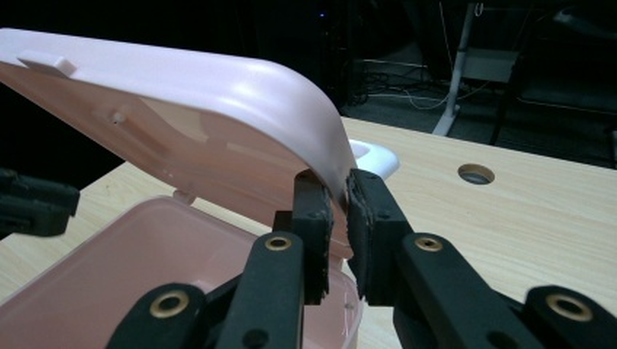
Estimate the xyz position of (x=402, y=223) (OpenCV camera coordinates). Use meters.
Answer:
(0.022, 0.012, 0.074)

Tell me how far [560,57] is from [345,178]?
1.316 m

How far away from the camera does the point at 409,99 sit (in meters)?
1.992

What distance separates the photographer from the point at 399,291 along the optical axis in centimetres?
7.3

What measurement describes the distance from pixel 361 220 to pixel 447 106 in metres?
1.823

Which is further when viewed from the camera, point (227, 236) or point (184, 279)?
point (184, 279)

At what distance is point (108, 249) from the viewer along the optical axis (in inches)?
10.36

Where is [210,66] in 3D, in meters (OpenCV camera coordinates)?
(-0.028, -0.031, 0.090)

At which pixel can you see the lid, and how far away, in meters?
[181,102], 0.086 meters

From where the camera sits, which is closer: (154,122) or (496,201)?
(154,122)

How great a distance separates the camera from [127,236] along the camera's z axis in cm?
27.6

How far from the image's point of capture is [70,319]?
250 mm

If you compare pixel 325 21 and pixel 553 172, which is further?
pixel 325 21

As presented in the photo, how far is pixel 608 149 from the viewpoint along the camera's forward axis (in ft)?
4.765

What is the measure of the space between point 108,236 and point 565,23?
1315 mm

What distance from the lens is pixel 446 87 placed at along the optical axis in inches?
79.89

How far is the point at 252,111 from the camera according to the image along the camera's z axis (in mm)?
82

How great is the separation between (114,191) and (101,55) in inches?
18.33
